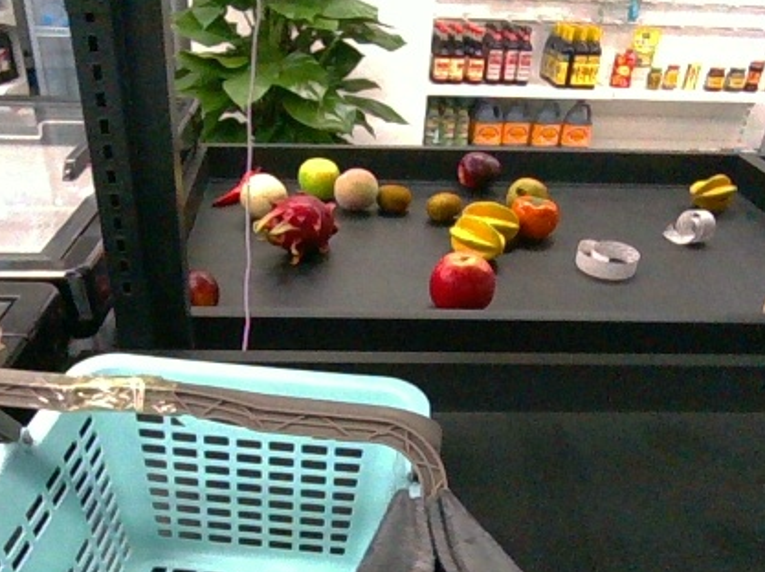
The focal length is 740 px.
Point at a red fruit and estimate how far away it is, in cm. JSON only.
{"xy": [463, 281], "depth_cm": 105.2}
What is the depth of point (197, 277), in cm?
103.6
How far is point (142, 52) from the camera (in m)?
0.705
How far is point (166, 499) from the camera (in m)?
0.636
